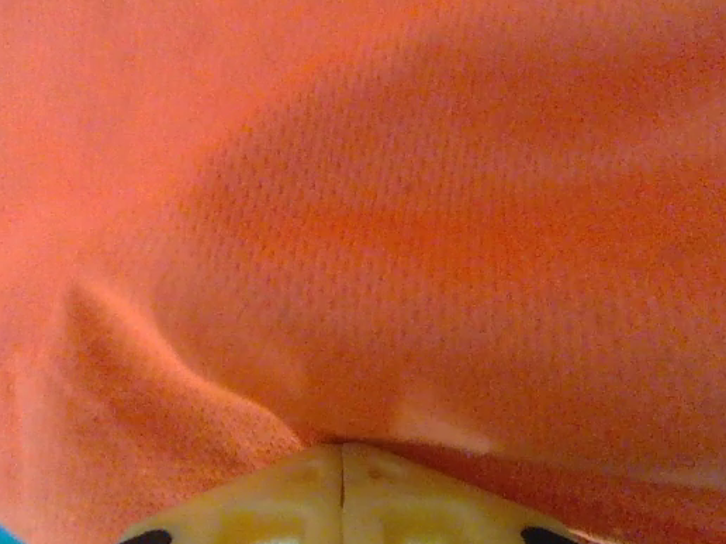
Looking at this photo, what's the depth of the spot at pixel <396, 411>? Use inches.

roughly 3.3 inches

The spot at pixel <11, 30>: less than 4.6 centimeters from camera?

no

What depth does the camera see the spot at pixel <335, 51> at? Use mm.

roughly 79 millimeters

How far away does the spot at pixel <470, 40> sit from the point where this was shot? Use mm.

roughly 75 millimeters

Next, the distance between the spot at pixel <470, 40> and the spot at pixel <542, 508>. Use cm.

roughly 7.0 centimeters

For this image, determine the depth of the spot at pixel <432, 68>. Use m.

roughly 0.077 meters

